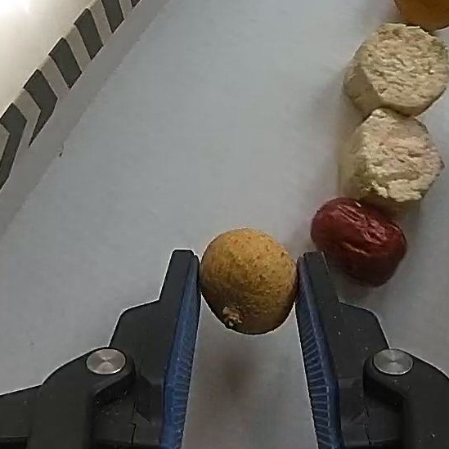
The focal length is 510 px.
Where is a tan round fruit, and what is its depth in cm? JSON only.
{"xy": [249, 280], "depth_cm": 10.8}
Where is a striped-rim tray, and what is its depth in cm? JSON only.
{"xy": [56, 74], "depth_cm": 12.7}
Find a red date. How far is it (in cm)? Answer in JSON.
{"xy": [360, 241], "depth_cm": 13.1}
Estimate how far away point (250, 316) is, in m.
0.11
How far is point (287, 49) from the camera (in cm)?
16.8
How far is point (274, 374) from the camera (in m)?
0.13
